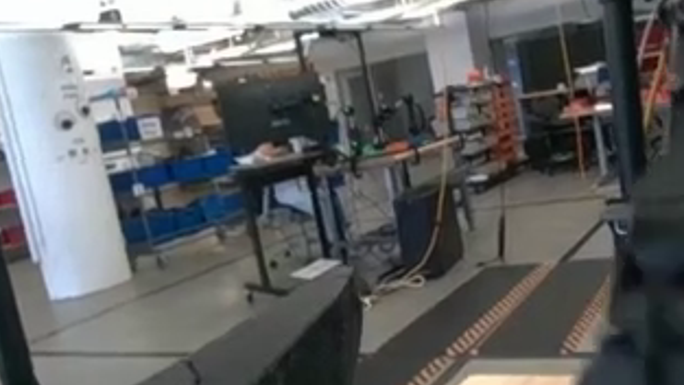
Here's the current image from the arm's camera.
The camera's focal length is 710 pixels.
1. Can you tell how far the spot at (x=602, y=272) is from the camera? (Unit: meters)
3.412 m
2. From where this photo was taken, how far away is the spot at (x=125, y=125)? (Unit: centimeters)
556.6 cm
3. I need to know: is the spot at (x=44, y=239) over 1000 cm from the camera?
no
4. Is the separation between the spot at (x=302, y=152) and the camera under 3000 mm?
no
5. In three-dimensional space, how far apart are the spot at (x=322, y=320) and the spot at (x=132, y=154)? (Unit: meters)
5.732 m
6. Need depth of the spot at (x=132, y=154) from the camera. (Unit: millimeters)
5610 mm
